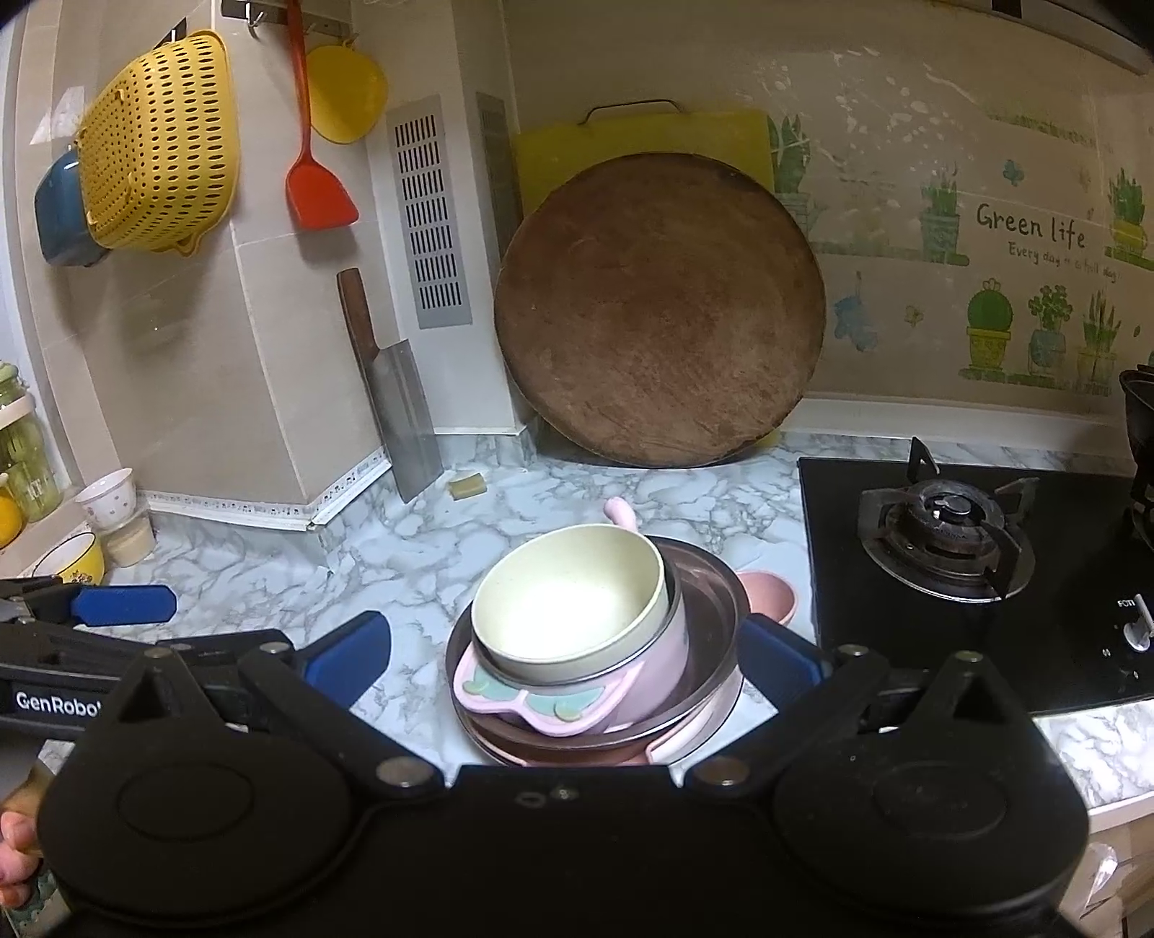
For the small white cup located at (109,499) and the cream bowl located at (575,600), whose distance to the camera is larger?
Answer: small white cup
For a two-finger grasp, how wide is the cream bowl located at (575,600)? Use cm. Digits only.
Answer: 11.0
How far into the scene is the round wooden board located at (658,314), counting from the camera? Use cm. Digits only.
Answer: 57.5
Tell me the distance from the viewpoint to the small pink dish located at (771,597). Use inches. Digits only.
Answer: 14.3
